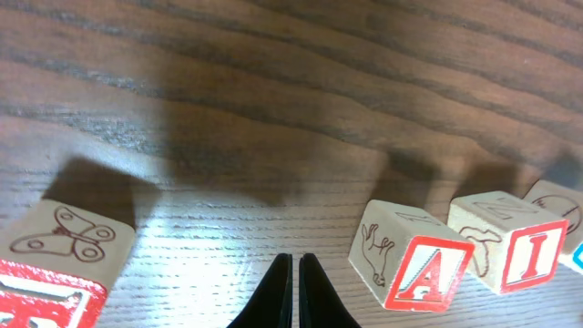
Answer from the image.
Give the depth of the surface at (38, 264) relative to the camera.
7.0 cm
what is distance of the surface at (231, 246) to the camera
11.3 cm
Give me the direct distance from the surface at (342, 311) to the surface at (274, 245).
6.1 cm
